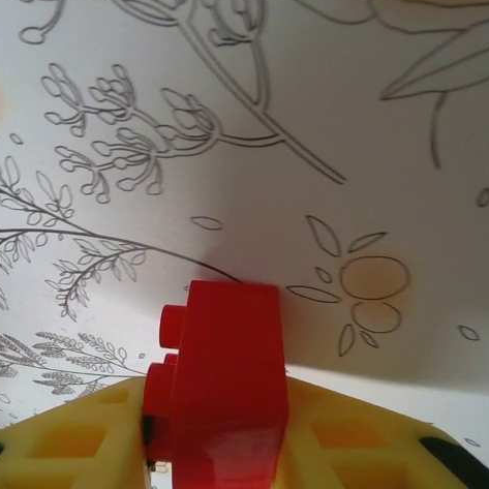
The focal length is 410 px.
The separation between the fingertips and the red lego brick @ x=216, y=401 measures 3 centimeters.
